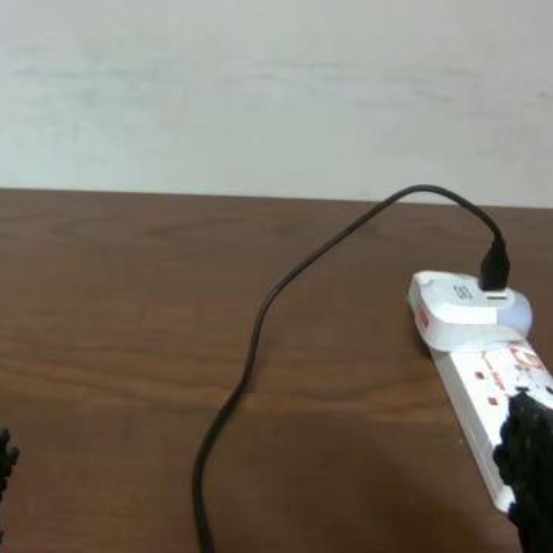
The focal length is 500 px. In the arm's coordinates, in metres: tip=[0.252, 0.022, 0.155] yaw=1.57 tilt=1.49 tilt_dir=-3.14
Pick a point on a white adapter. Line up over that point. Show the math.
White adapter: at (472, 321)
Where the gripper would land: below the picture
Gap right in the picture ~ 0.152 m
Gap up in the picture ~ 0.201 m
Picture right, in the arm's axes = (cos(yaw), sin(yaw)) = (cos(1.57), sin(1.57)) = (0.001, 1.000)
Picture up, in the arm's axes = (-sin(yaw), cos(yaw)) = (-1.000, 0.001)
Move = gap right * picture right + gap up * picture up = 0.152 * (0.001, 1.000) + 0.201 * (-1.000, 0.001) = (-0.201, 0.152) m
Goal = tip + move = (0.252, 0.022) + (-0.201, 0.152) = (0.051, 0.174) m
Distance to move = sqrt((-0.201)**2 + 0.152**2) = 0.252 m
Lined up before the move (within 0.02 m)? 0.252 >= 0.02, so no
